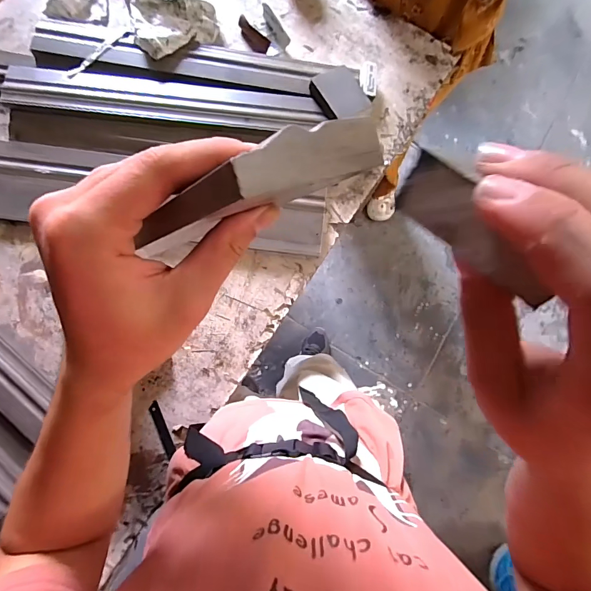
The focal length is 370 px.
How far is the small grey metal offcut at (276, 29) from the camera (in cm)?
71.9
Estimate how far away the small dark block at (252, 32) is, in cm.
71.5
